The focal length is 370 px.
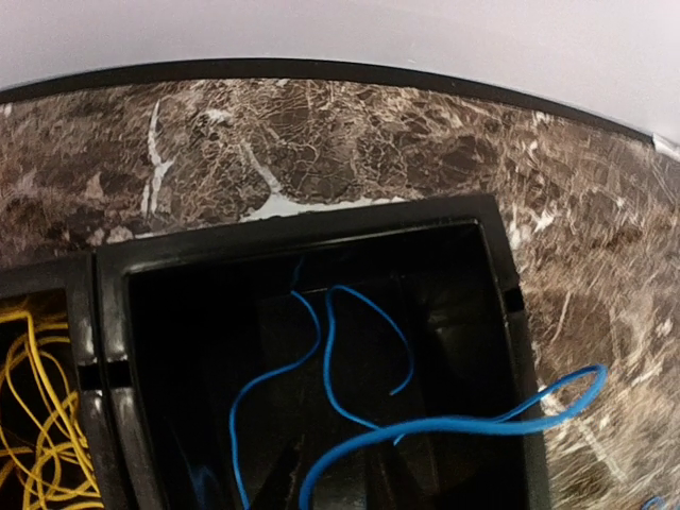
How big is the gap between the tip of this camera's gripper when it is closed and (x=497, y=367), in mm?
54

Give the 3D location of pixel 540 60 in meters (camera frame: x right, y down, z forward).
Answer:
(0.157, -0.147, 0.215)

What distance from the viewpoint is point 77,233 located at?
0.161 meters

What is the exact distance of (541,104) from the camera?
0.237m

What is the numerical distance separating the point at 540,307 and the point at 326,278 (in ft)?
0.435

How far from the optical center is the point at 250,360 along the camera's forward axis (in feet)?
0.516

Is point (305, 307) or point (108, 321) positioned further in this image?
point (305, 307)

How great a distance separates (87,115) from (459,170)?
22.9 centimetres

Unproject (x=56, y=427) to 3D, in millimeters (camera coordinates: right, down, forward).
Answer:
(-135, 84, 129)

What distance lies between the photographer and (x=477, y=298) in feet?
0.366

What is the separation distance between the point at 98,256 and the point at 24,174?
15.4cm

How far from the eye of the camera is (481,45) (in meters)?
0.209

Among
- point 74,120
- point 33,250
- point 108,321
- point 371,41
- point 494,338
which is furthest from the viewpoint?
point 371,41

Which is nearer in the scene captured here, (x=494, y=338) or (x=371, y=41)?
(x=494, y=338)

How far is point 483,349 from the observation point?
0.361 ft

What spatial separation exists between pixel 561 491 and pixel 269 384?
0.192 meters

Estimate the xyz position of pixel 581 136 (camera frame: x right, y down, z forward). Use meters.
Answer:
(0.198, -0.095, 0.231)

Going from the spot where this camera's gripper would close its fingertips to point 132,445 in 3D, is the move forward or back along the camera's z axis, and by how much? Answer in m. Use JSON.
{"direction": "back", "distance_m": 0.018}

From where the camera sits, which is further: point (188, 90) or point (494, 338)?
point (188, 90)

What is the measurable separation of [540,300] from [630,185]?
0.159m

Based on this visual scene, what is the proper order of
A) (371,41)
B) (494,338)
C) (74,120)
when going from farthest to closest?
(371,41)
(74,120)
(494,338)

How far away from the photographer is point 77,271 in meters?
0.084

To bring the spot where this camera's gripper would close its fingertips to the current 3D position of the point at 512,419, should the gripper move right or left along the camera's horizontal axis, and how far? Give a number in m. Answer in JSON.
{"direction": "right", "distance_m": 0.053}

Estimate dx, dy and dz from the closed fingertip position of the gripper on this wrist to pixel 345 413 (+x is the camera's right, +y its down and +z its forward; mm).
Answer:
(4, 18, 65)

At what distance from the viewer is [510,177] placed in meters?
0.207

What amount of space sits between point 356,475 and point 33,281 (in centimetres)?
15.4

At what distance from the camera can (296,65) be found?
214 millimetres
